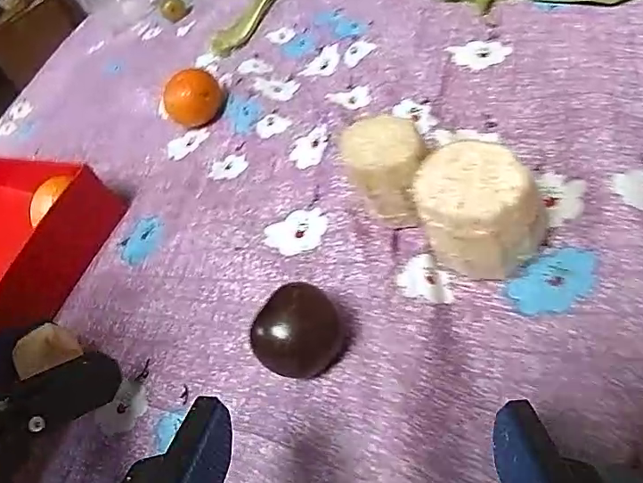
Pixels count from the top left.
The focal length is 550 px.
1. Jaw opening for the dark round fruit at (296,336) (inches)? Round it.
1 inch
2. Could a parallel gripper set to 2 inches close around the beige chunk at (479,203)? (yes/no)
yes
